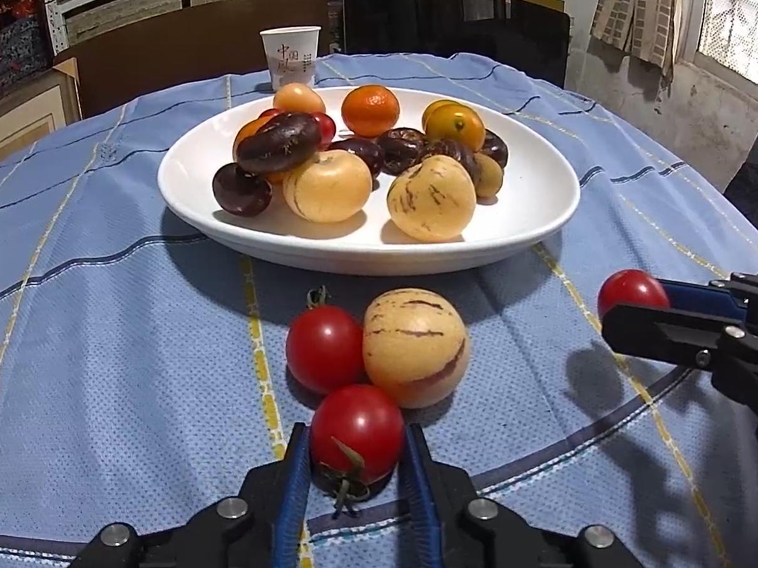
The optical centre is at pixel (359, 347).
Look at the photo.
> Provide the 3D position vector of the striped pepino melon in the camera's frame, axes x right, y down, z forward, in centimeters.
1.8, 0.2, 11.4
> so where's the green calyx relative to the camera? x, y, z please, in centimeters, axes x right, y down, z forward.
-0.1, 3.7, 10.5
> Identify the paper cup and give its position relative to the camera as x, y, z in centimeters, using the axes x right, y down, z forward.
-7.7, -33.2, 35.8
